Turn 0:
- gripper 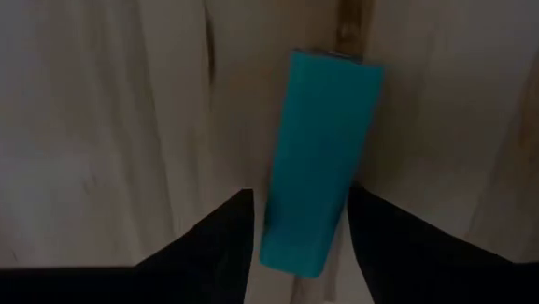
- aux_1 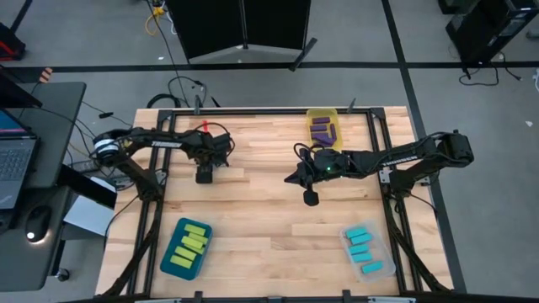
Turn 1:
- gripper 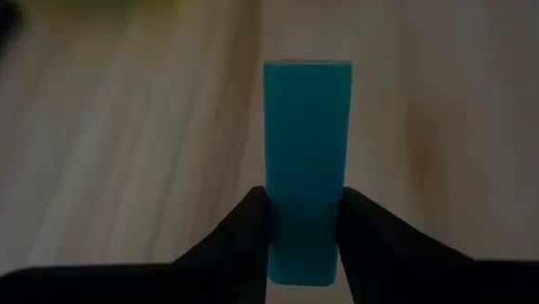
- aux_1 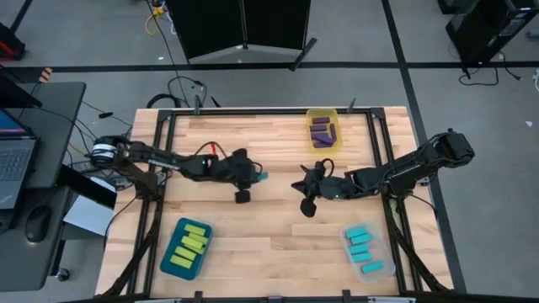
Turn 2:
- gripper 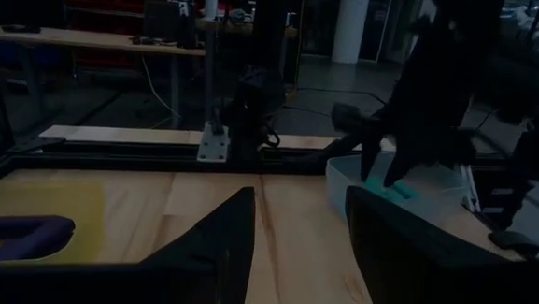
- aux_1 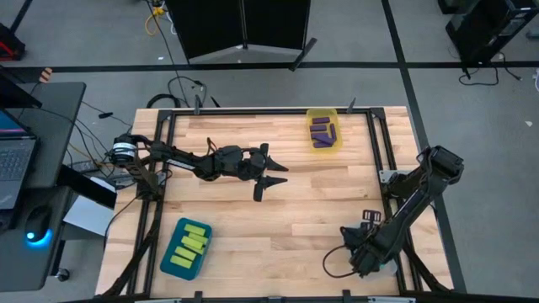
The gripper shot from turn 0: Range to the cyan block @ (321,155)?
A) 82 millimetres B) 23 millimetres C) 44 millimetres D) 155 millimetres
A
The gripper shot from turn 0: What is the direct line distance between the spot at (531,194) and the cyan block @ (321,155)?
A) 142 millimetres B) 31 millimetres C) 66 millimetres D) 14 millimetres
C
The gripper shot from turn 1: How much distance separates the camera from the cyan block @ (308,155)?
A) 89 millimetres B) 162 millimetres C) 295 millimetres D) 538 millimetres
A
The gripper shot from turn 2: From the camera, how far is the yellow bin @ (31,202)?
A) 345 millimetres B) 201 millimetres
A
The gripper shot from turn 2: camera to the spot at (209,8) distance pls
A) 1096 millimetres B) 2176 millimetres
B
